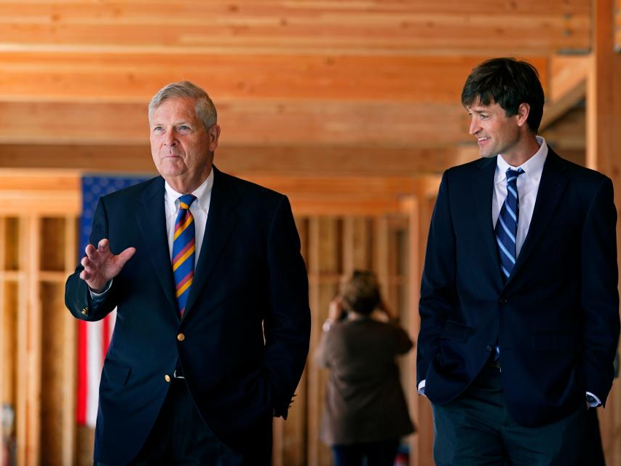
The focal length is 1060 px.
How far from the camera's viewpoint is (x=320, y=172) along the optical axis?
9.78m

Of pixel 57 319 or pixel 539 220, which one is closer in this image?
pixel 539 220

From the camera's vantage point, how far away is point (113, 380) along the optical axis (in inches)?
110

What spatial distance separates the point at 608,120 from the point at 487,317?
2.43 metres

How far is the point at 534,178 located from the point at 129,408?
124 centimetres

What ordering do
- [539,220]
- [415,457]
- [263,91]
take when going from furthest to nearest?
[415,457] → [263,91] → [539,220]

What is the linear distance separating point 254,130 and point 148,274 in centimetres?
516

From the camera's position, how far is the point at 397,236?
18.1 m

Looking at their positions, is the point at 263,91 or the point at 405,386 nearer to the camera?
the point at 263,91

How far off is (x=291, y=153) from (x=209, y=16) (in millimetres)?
4779

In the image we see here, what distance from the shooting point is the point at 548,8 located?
16.6 ft

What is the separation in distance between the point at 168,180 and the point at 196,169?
82 millimetres

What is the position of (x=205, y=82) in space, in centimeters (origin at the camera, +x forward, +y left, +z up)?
(657, 65, 94)

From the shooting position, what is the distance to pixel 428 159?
9.86 meters

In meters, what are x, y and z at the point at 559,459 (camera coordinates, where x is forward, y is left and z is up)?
(2.73, -0.64, -0.58)

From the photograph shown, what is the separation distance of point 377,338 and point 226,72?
6.41 feet

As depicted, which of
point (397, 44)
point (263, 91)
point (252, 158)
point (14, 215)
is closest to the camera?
point (397, 44)

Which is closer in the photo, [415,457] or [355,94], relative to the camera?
[355,94]

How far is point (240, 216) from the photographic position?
9.35ft

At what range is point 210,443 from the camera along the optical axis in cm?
270

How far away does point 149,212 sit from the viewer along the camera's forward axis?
283 centimetres

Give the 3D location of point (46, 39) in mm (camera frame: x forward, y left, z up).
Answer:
(5020, 1253, 919)

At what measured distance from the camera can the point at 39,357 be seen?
1678cm
